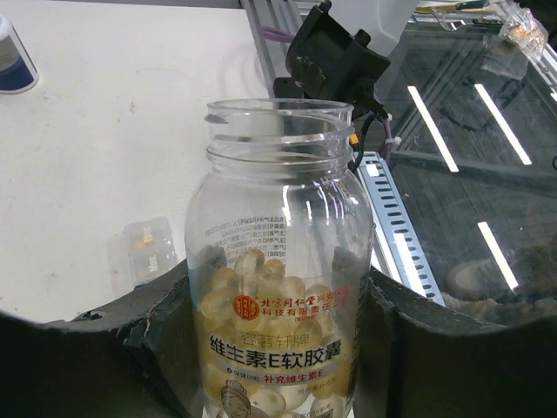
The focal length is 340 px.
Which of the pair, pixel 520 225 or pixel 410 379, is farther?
pixel 520 225

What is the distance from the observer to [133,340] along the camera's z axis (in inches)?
2.55

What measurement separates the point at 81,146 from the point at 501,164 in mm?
525

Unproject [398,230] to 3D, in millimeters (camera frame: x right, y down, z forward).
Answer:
(133, 20, 380)

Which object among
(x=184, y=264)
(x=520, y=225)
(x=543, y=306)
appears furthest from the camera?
(x=520, y=225)

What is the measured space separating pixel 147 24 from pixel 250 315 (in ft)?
1.686

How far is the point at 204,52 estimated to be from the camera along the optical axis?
1.515 ft

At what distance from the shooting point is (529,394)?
0.039 metres

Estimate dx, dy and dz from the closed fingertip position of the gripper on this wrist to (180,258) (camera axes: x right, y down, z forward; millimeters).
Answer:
(-92, 25, 170)

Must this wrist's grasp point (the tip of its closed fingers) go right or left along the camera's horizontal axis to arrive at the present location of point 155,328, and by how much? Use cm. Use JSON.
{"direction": "left", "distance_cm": 2.7}

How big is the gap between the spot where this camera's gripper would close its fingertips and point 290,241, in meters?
0.073

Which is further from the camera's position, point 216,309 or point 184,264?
point 184,264

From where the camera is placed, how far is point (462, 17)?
0.633 metres

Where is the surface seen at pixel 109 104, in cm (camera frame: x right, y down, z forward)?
(-19.6, -12.4, 39.1)

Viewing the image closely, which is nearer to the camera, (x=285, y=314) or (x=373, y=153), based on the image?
(x=285, y=314)

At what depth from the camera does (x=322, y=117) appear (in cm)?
7.2

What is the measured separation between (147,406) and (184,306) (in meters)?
0.026

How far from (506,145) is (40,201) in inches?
22.89

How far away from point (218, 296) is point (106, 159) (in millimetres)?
330

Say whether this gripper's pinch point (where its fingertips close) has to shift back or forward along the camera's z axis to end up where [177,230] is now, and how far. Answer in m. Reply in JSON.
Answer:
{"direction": "forward", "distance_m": 0.183}

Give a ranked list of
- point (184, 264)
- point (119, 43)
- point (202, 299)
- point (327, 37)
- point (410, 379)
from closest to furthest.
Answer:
point (410, 379) < point (202, 299) < point (184, 264) < point (327, 37) < point (119, 43)

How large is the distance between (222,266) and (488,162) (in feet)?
1.606

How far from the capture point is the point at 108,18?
46.1 cm

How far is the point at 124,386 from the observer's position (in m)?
0.063

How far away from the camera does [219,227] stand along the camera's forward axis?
80 millimetres

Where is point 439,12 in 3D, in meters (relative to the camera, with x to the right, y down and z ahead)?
(0.300, -0.372, 0.628)

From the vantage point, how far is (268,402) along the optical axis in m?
0.085
